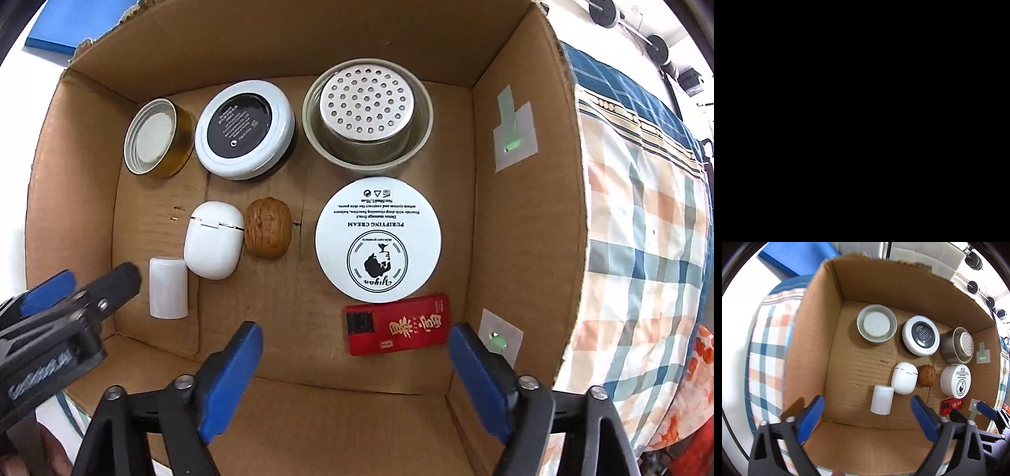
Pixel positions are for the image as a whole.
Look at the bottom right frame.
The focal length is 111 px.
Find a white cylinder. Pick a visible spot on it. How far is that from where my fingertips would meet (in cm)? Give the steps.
Where the fingertips would meet: pixel (866, 393), depth ~ 13.1 cm
White cylinder: pixel (881, 400), depth ~ 15.9 cm
Forward = object depth - fingertip depth = 15.9 - 13.1 = 2.8 cm
Right of the fingertips ~ 2.3 cm
Down from the fingertips ~ 1.8 cm
Total distance = sqrt(forward**2 + right**2 + down**2) = sqrt(2.8**2 + 2.3**2 + 1.8**2) = 4.0 cm
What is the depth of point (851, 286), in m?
0.147
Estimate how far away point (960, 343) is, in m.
0.136
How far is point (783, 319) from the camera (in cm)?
19.0
